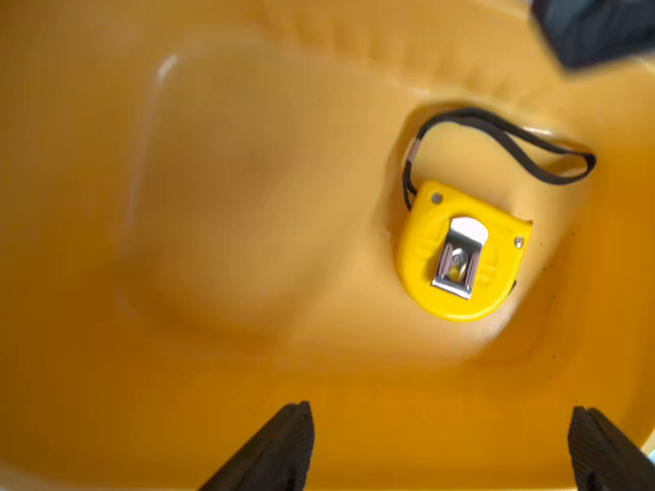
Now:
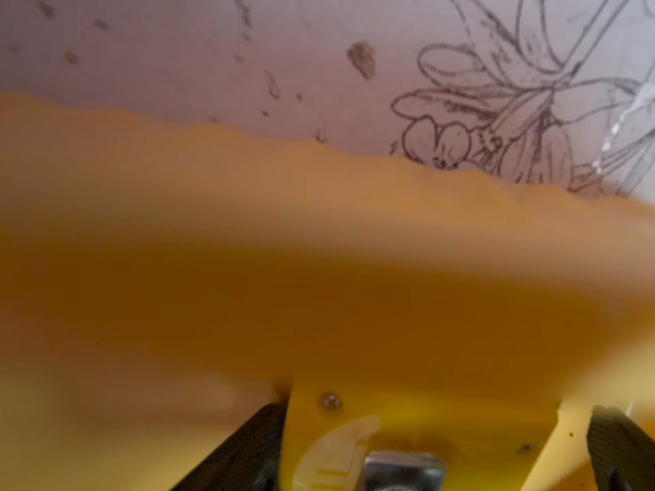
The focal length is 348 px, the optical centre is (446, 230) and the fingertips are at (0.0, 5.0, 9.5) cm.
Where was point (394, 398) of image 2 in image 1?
[464, 201]
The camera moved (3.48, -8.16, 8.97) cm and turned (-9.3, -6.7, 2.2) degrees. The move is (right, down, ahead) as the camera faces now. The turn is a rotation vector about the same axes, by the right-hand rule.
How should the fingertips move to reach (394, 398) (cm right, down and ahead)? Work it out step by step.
In image 1: (464, 201)
Lens distortion: small
Without the rotation = (464, 201) rotated by (9.3, 6.7, -2.2) degrees = (504, 140)
Disparity in y = 140 - 398 = -258 px
Pixels from centre = 140 - 230 = -90 px
Depth = (focal length × move down - pixels from centre × move ahead) / disparity = (348 × (-8.16) - (-90) × 8.97) / (-258) = (-2839.68 - (-807.3)) / (-258) = -2032.38 / (-258) = 7.9 cm
Right of the camera ≈ -1.2 cm
Down from the camera ≈ 3.6 cm
From the fingertips = (right, down, depth) - fingertips = (-1.2, 3.6, 7.9) - (0.0, 5.0, 9.5) = (-1.2, -1.4, -1.6) cm
Would the fingertips close on that exact spot? no
